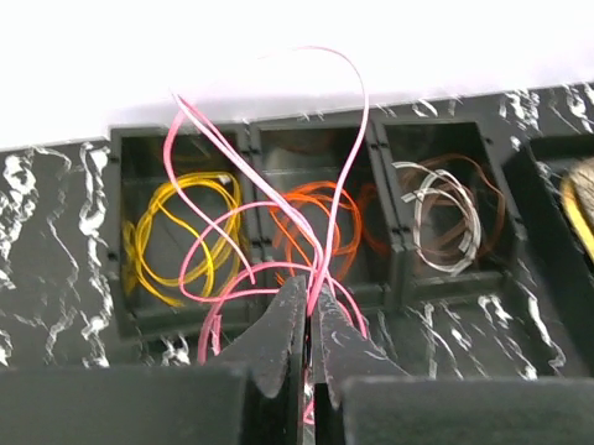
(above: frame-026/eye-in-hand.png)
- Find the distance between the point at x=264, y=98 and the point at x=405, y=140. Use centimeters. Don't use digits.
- Sixteen centimetres
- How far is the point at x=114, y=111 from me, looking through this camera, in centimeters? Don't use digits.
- Forty-eight centimetres
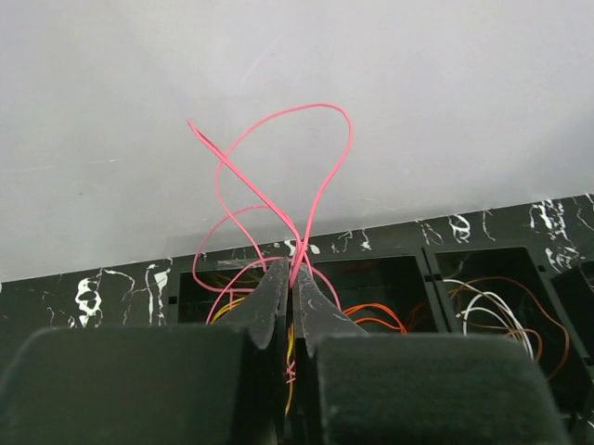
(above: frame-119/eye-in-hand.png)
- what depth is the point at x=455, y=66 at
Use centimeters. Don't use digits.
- Twenty-six centimetres
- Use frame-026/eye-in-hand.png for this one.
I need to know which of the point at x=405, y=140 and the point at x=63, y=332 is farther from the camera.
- The point at x=405, y=140
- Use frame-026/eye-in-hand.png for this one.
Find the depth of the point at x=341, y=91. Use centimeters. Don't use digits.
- Fifty-four centimetres
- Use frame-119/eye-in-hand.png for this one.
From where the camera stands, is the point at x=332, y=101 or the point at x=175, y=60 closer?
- The point at x=175, y=60
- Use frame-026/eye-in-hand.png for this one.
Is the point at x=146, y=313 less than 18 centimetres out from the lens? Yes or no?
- No
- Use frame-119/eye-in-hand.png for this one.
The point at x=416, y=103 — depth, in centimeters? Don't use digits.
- Twenty-nine centimetres
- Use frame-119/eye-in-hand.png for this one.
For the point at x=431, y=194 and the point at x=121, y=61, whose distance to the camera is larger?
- The point at x=431, y=194
